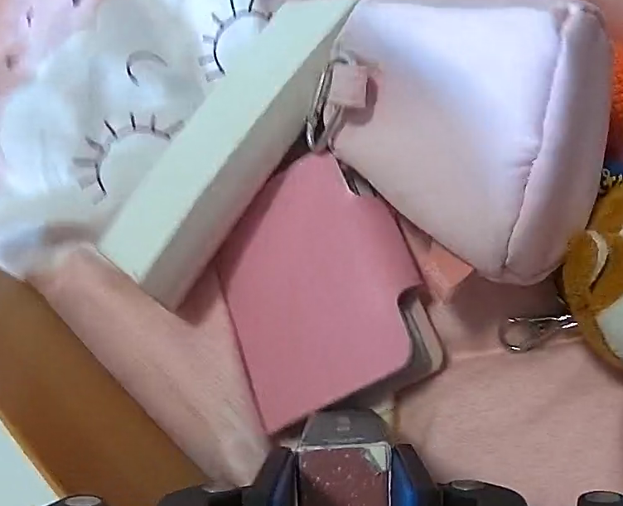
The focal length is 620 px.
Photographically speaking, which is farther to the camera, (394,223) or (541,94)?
(394,223)

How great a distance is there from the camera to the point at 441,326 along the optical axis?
212mm

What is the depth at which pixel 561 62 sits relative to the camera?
0.148 metres

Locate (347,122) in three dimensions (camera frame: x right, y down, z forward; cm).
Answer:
(1.3, -4.9, 22.8)

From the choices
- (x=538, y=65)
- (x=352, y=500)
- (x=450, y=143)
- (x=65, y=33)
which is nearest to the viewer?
(x=352, y=500)

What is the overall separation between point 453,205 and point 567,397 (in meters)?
0.076

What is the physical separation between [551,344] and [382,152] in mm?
89

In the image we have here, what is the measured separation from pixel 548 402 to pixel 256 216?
127 mm

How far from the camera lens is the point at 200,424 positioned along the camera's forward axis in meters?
0.211

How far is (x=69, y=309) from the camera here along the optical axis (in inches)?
9.77

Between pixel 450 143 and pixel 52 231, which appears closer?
pixel 450 143

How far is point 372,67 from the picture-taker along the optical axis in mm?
216

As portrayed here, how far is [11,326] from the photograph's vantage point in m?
0.183

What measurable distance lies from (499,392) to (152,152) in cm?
17.9

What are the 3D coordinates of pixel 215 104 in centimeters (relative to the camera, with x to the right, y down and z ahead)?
(-4.0, -6.2, 24.9)

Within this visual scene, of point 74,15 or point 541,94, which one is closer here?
point 541,94

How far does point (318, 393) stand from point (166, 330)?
6.5cm

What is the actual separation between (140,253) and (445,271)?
112 millimetres

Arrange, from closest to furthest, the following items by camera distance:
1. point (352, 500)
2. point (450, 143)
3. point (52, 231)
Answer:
point (352, 500)
point (450, 143)
point (52, 231)

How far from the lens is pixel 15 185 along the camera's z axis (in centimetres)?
26.7

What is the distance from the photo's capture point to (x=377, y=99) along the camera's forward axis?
21.6 centimetres

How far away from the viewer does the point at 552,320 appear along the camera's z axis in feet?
0.656

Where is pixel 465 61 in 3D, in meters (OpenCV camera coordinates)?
(0.046, -0.059, 0.178)
